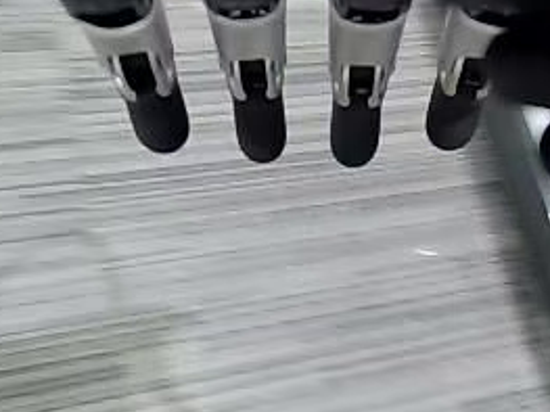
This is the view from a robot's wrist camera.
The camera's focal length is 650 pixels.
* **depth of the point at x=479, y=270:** 69 centimeters
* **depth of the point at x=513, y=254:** 71 centimeters
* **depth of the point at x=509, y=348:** 65 centimeters
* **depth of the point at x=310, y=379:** 62 centimeters
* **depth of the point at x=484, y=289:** 68 centimeters
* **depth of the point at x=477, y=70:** 13 centimeters
